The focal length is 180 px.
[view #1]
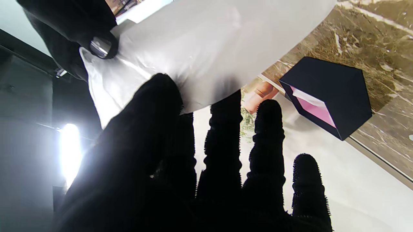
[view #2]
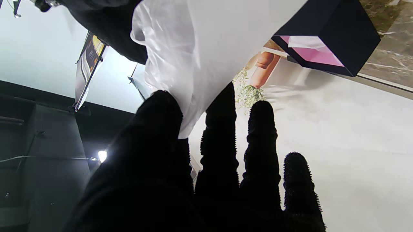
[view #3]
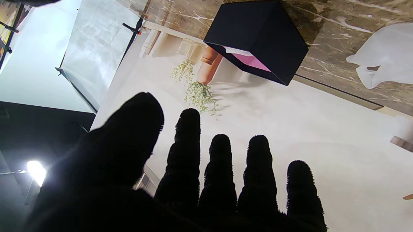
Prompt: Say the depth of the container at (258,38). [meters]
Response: 0.235 m

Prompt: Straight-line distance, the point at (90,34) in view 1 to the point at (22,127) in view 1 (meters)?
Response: 2.717 m

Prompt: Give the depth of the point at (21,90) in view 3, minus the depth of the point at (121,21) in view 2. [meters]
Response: 1.902 m

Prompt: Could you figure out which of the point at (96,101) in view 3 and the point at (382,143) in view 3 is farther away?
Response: the point at (96,101) in view 3

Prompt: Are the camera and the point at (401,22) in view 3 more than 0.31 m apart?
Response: no

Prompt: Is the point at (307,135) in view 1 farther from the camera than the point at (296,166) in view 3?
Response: yes

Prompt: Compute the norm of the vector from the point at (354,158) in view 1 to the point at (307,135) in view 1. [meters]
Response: 0.146 m

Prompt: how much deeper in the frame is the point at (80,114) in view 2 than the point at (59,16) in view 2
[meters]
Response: 0.820 m

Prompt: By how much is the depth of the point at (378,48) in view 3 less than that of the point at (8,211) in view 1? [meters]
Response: 1.291 m

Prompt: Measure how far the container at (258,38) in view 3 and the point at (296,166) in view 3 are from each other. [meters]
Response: 0.177 m

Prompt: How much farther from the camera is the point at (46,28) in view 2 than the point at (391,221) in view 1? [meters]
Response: 1.622 m

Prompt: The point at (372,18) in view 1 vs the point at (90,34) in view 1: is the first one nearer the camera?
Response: no

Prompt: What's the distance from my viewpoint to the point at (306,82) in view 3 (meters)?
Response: 0.529 m

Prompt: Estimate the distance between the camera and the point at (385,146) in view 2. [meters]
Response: 0.446 m

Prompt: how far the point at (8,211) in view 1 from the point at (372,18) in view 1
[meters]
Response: 2.493 m

